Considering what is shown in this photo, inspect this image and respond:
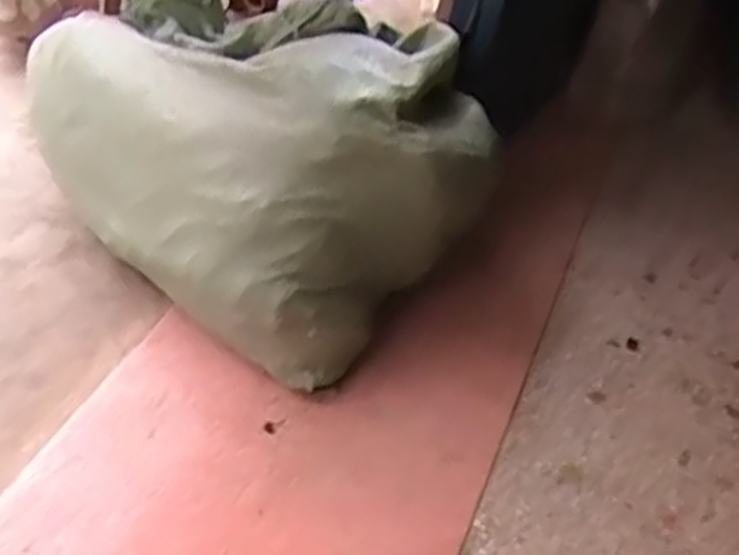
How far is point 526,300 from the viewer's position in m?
1.342

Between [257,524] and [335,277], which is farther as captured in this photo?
[335,277]

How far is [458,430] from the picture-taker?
4.017 ft

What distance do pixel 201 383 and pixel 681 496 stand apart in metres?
0.687

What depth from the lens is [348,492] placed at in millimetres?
1101

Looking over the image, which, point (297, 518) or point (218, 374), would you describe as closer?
point (297, 518)

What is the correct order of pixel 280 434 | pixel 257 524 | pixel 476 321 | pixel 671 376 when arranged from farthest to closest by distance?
1. pixel 671 376
2. pixel 476 321
3. pixel 280 434
4. pixel 257 524

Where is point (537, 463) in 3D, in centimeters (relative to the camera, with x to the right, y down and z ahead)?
(23.4, 26.0, 120.4)

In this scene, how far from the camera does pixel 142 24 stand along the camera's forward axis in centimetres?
132.9

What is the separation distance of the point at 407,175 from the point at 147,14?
510 millimetres

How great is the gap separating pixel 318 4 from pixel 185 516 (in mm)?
722

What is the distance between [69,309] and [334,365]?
0.392 m

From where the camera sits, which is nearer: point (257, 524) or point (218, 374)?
point (257, 524)

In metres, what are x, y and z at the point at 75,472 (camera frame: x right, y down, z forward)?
(-0.348, 0.232, 1.059)

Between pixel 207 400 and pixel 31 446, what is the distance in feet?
0.705

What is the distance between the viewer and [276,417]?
116.8cm

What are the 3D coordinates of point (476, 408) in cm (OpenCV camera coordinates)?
(15.7, 19.2, 126.5)

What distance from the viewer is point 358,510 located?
108.2cm

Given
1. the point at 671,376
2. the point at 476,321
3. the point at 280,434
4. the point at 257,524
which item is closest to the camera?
the point at 257,524

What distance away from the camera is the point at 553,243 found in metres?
1.335

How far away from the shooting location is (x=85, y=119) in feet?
4.074

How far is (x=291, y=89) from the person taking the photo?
112.2cm

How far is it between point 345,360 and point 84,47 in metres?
0.560
